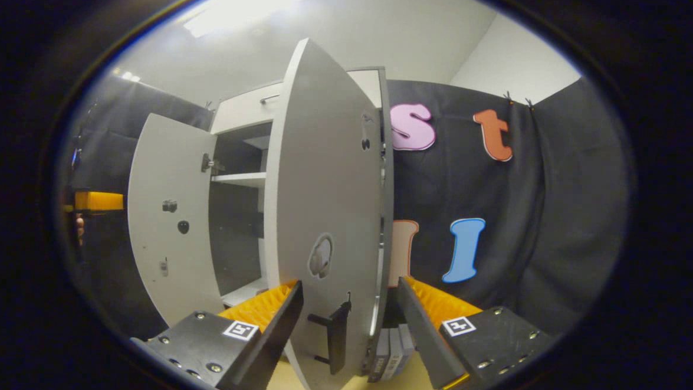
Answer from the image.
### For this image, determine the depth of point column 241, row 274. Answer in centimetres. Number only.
58.7

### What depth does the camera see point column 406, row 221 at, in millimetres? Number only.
653

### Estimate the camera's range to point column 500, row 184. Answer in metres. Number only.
0.576

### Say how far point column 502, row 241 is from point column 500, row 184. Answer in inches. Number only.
10.5

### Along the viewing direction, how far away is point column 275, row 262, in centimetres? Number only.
12.3

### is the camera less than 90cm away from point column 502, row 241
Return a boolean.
True

